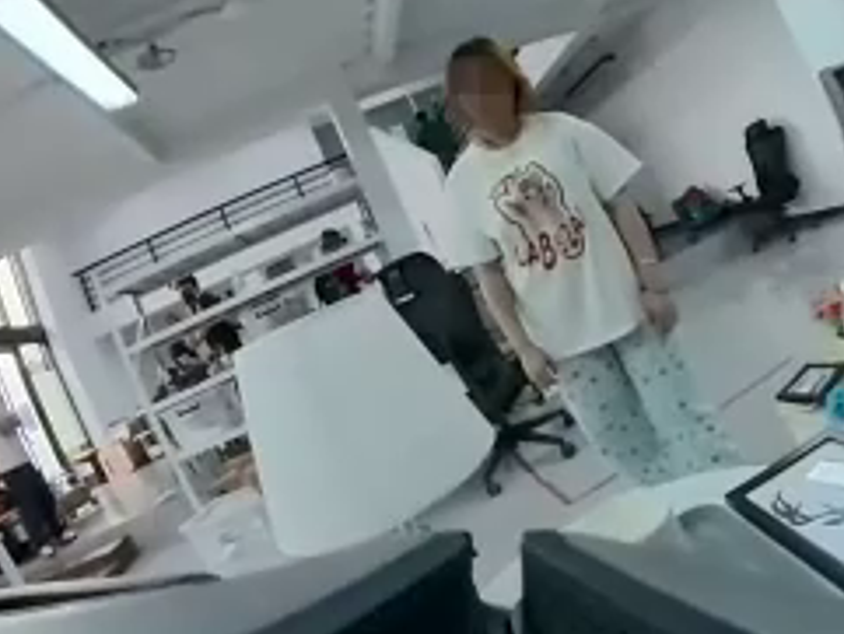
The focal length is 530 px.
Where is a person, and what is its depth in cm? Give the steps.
Location: (551, 257)
Opposite edges: (478, 286), (649, 235)
Span in pixels = sqrt((649 - 478)^2 + (286 - 235)^2) = 178 px
Real span: about 48.1 cm
Depth = focal length * real span / span in pixels = 530 * 48.1 / 178 = 143.2 cm
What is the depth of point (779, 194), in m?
4.635
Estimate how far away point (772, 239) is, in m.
4.713
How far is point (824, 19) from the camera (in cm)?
407.6
